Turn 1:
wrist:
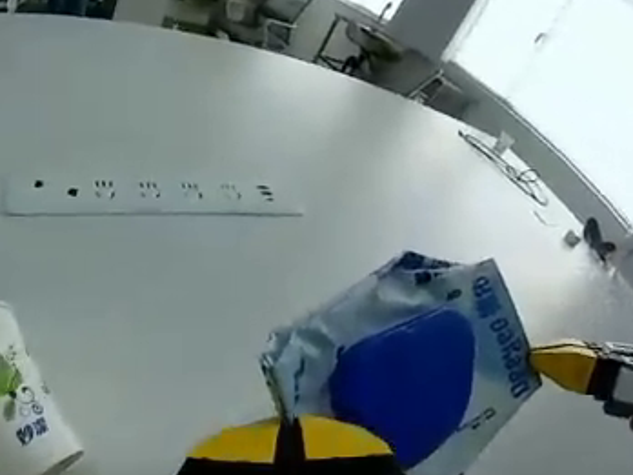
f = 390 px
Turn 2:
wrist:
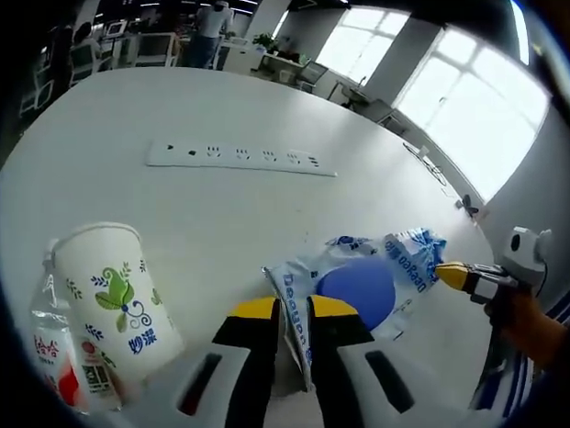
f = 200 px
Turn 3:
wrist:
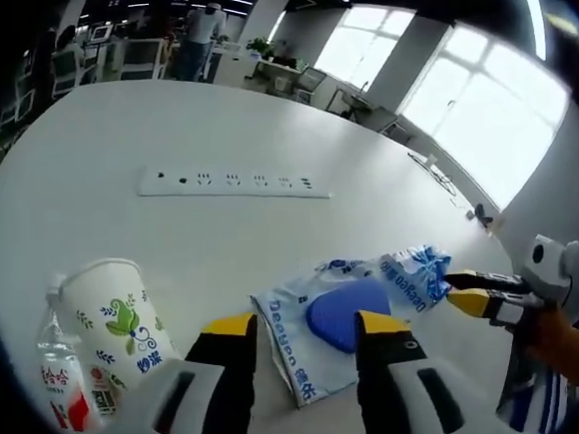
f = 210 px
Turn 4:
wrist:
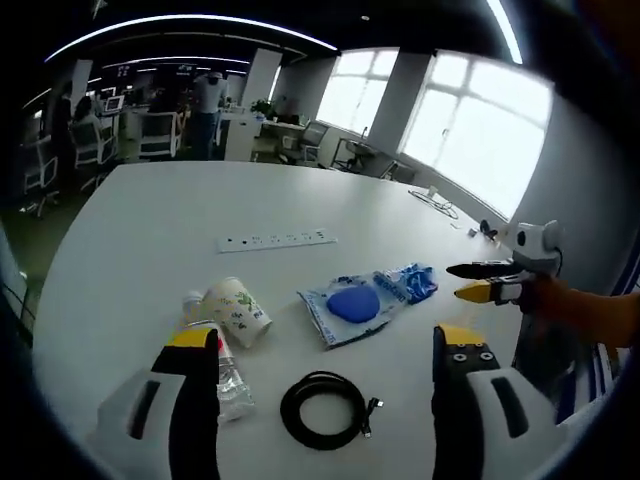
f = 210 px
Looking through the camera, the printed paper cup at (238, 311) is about 230 mm away.
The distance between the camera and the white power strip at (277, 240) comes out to 469 mm.
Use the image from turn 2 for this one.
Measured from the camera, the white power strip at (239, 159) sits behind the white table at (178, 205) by 79 mm.
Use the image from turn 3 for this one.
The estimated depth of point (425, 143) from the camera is 1904 mm.
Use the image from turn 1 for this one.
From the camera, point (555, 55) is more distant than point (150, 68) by 1342 mm.
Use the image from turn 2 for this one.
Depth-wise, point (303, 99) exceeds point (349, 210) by 355 mm.
